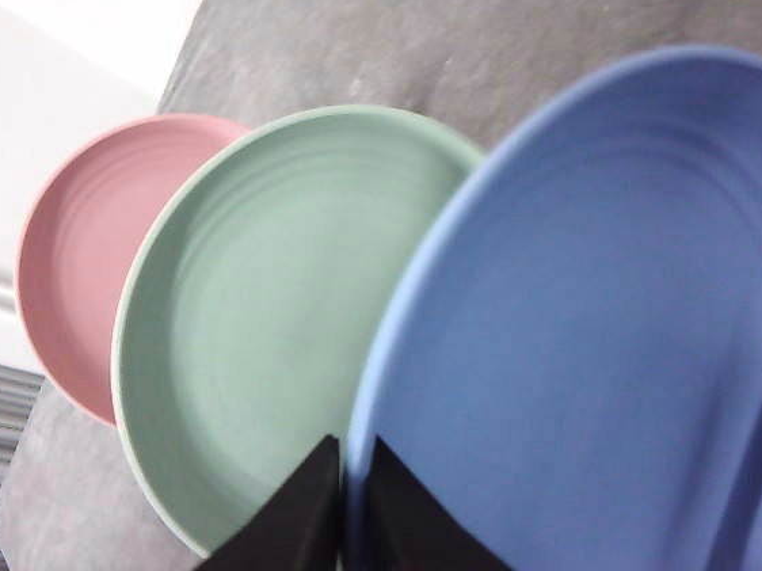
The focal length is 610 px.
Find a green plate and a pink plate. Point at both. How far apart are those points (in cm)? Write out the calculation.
Green plate: at (258, 312), depth ~ 24.8 cm
Pink plate: at (82, 244), depth ~ 36.8 cm
Gap in the image plane ~ 12.9 cm
Depth gap = 36.8 - 24.8 = 12.0 cm
Straight-line distance = sqrt(gap in the image plane**2 + depth gap**2) = sqrt(12.9**2 + 12.0**2) = 17.6 cm
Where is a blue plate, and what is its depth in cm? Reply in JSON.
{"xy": [582, 338], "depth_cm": 14.3}
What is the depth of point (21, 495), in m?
0.757
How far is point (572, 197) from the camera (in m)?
0.135
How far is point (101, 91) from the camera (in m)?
1.402
